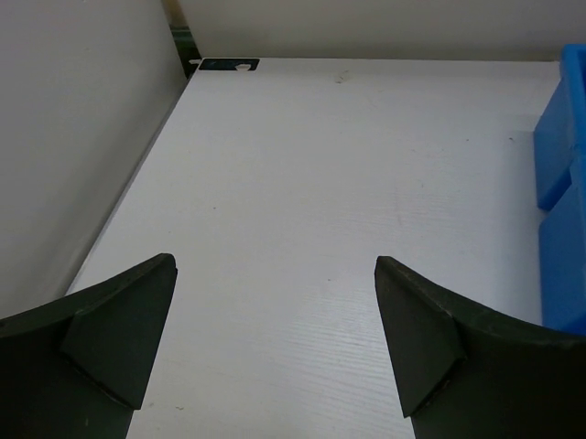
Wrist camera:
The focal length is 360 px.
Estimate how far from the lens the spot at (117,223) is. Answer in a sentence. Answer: The camera is separated from the spot at (117,223) by 19 in.
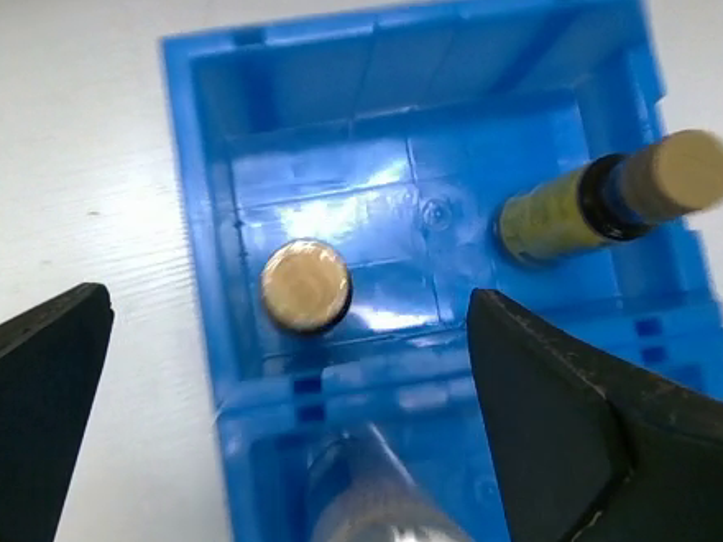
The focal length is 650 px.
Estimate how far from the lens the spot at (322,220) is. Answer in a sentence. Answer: The camera is separated from the spot at (322,220) by 14 in.
